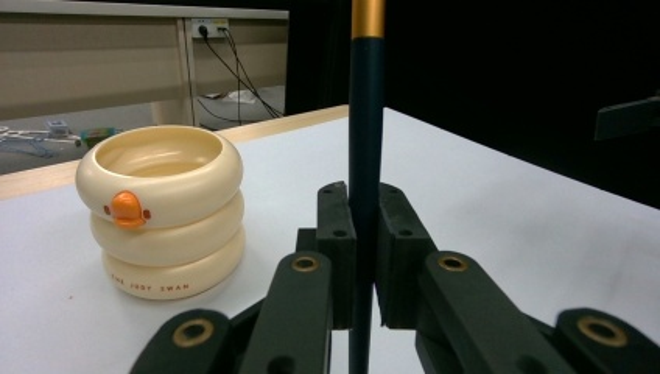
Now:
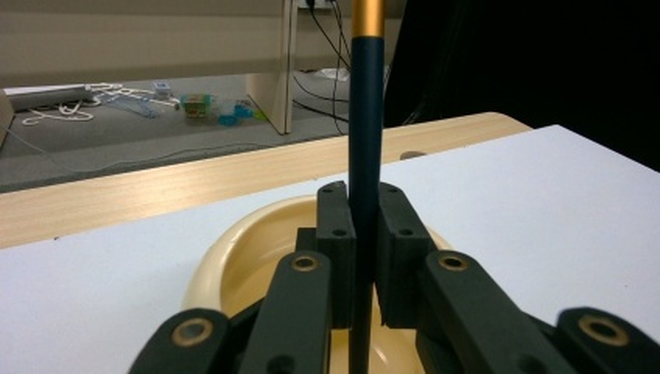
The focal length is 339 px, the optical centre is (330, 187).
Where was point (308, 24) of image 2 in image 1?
[205, 52]
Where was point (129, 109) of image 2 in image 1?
[21, 151]
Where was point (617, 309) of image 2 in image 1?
hidden
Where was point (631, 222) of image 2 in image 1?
[414, 158]
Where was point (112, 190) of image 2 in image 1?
[19, 181]
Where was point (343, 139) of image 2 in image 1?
[221, 132]
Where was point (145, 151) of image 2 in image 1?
hidden
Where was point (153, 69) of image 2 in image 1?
[45, 104]
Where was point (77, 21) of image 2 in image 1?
out of view
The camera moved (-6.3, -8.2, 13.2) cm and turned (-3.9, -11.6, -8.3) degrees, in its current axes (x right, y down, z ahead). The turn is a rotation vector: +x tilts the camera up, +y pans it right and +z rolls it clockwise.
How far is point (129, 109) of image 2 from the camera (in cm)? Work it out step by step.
Same point in image 1: (21, 151)
Lens distortion: small
With the camera's turn undone = (21, 151) rotated by (3.9, 11.6, 8.3) degrees = (134, 100)
Parallax in y = 100 − 109 = -9 px, too small to triangulate
Depth by eye ≈ 175.5 cm
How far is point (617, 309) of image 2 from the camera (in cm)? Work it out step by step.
Same point in image 1: hidden, so can't triangulate
Depth by eye ≈ 23.6 cm
